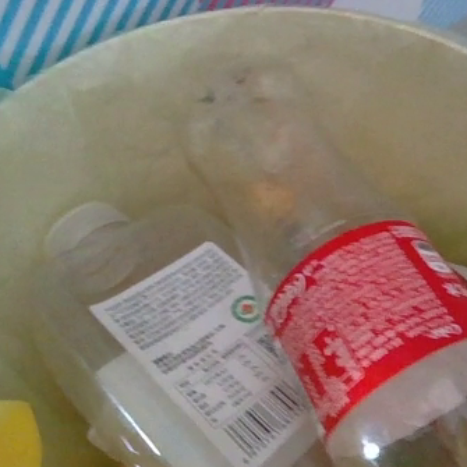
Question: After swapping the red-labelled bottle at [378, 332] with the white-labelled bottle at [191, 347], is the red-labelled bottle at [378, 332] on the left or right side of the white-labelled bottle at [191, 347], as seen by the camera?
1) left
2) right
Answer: 1

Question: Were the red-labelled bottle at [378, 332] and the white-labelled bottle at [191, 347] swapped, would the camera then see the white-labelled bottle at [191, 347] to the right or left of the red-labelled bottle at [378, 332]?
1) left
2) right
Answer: 2

